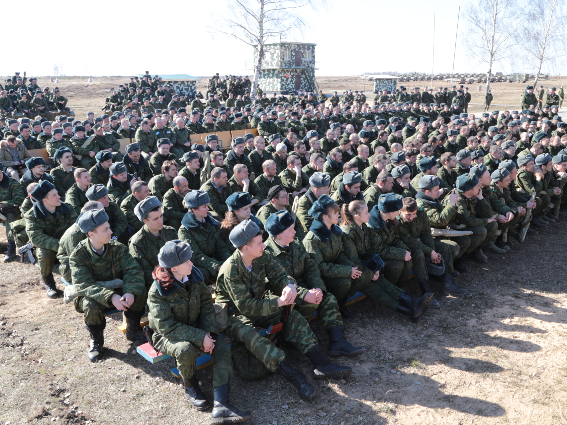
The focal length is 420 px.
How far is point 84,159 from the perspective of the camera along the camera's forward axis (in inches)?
426

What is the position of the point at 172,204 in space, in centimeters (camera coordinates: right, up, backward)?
(-180, 13, -675)

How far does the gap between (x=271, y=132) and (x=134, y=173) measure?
748 cm

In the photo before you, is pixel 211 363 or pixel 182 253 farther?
pixel 211 363

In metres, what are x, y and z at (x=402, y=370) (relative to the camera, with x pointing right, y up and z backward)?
(1.21, -1.61, -4.31)

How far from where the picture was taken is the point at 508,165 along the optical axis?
24.4ft

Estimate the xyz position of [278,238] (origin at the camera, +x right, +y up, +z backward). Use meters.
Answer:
(-0.05, -0.28, -4.49)

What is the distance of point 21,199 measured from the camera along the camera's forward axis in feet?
25.0

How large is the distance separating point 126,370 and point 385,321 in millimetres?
3078

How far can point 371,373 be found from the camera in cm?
426

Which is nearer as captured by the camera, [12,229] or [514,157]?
[12,229]

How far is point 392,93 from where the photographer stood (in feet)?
114

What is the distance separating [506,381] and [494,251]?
3.65 m

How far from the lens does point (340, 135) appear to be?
13905 millimetres

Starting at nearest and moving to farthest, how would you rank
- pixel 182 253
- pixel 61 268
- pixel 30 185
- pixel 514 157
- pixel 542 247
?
pixel 182 253 → pixel 61 268 → pixel 30 185 → pixel 542 247 → pixel 514 157

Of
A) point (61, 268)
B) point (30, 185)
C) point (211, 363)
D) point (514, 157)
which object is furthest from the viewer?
point (514, 157)

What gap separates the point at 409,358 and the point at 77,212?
206 inches

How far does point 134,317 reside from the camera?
4.72m

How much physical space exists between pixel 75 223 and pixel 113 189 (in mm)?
2478

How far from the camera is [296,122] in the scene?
1617 centimetres

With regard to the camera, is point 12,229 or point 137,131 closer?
point 12,229

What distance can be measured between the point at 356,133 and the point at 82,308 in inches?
350

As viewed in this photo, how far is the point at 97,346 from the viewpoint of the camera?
179 inches
